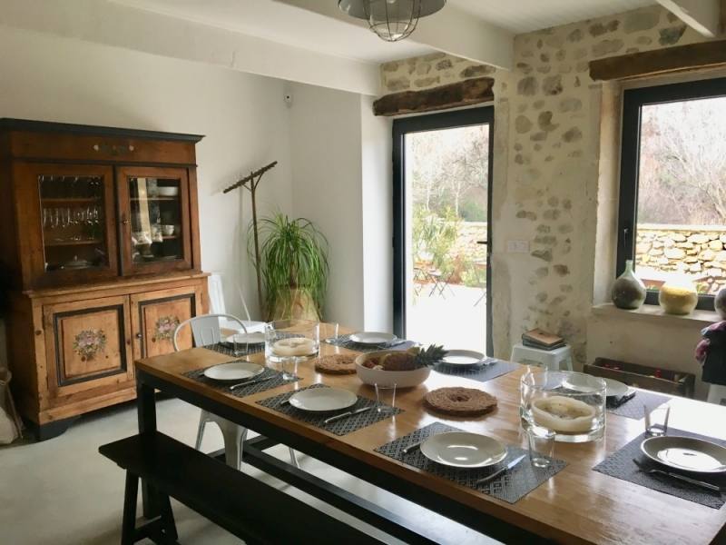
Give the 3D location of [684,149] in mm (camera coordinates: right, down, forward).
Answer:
(1980, -757, 3619)

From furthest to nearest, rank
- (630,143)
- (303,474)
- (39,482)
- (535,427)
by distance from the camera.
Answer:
(630,143) > (39,482) > (303,474) > (535,427)

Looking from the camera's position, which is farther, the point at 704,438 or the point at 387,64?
the point at 387,64

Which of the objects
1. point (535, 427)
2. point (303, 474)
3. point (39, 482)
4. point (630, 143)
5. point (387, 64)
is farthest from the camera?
point (387, 64)

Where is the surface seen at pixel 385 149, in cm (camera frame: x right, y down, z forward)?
(19, -106, 506)

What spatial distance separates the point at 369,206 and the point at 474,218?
0.90 m

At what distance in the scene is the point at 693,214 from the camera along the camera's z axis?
11.9ft

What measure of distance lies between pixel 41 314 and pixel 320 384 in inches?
87.7

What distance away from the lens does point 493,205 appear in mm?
4301

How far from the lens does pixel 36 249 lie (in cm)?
358

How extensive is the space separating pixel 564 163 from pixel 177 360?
2743 mm

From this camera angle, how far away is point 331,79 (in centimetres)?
444

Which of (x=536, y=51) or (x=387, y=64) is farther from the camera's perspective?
(x=387, y=64)

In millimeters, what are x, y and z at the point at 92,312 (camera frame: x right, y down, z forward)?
(-1733, 252, 3762)

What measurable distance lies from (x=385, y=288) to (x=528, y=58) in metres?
2.23

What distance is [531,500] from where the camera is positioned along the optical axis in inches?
55.2

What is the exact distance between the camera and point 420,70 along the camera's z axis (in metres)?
4.56

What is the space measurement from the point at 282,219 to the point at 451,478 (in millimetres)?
4088

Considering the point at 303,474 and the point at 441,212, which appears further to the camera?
the point at 441,212

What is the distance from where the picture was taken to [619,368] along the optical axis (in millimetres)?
3715

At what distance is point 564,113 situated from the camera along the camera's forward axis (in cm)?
385

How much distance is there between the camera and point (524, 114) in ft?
13.3

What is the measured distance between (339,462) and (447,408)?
0.42 meters
